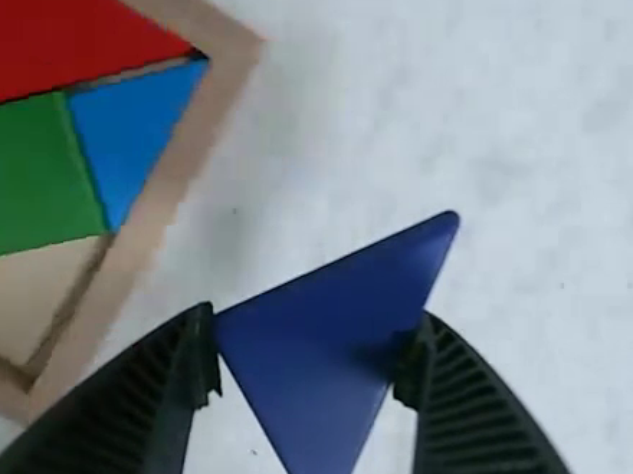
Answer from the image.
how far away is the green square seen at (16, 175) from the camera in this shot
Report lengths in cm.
Depth: 14.7cm.

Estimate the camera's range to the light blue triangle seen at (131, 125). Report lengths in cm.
The camera is 14.5cm from the light blue triangle seen at (131, 125).

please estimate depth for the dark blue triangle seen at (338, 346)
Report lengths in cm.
Maybe 11.6cm.

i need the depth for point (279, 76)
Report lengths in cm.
15.1cm, roughly.

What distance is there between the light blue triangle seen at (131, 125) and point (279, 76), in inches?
About 1.4in, straight-line.

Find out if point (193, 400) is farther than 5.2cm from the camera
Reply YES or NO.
YES

